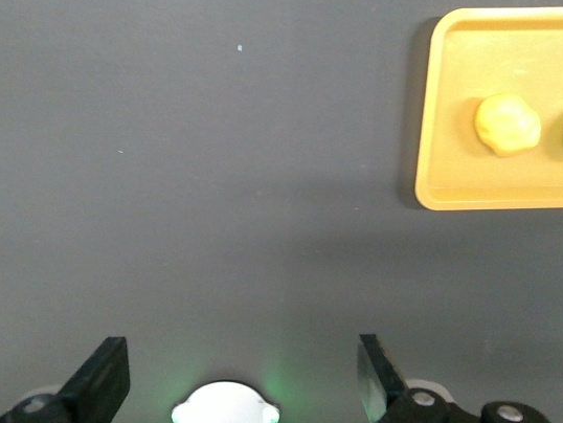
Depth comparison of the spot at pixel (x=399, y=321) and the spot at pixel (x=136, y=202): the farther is the spot at pixel (x=399, y=321).
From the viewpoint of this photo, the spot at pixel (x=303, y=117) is 55.6 centimetres away.
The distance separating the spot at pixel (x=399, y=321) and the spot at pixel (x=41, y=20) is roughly 67.7 centimetres.
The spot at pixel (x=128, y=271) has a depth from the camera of 62.2 centimetres.
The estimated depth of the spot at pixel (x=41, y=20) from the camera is 49.8 centimetres.
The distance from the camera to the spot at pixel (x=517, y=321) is 68.7 centimetres.
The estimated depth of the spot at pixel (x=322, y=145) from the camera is 57.0 centimetres.
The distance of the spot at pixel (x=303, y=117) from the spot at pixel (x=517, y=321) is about 49.9 centimetres.
